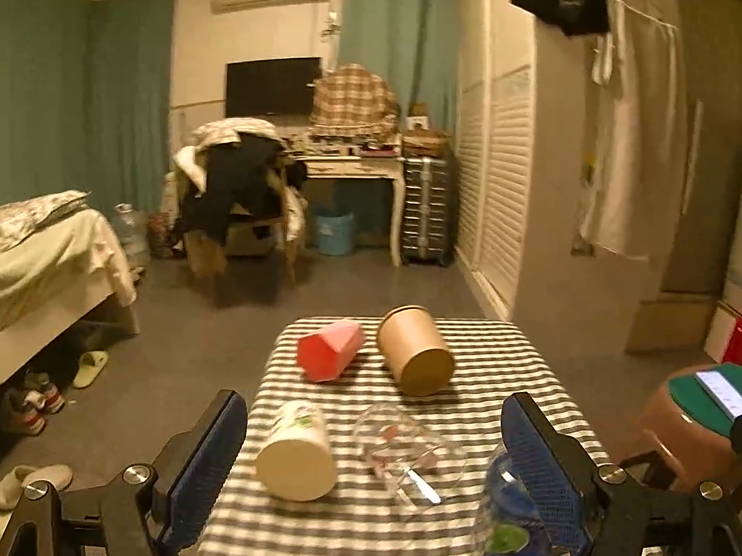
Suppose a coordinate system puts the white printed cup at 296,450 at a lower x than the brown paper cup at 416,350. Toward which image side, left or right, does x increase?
right
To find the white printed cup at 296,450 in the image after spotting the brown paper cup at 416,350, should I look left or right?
left
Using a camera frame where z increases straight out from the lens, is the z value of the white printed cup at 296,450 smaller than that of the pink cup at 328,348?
yes
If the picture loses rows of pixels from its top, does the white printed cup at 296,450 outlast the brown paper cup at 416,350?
yes
